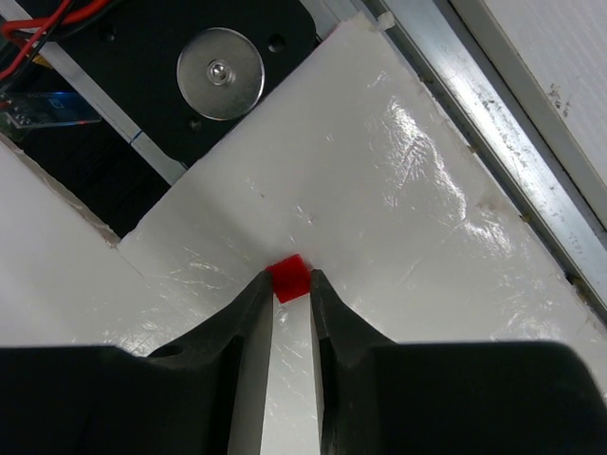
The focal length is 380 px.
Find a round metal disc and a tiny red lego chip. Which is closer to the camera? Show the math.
Round metal disc: at (220, 65), depth: about 12.8 cm
Tiny red lego chip: at (291, 277), depth: about 15.1 cm
Comparison: 12.8 < 15.1
Closer: round metal disc
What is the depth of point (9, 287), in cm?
15.5
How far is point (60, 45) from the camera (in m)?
0.12
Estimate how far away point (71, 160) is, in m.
0.16
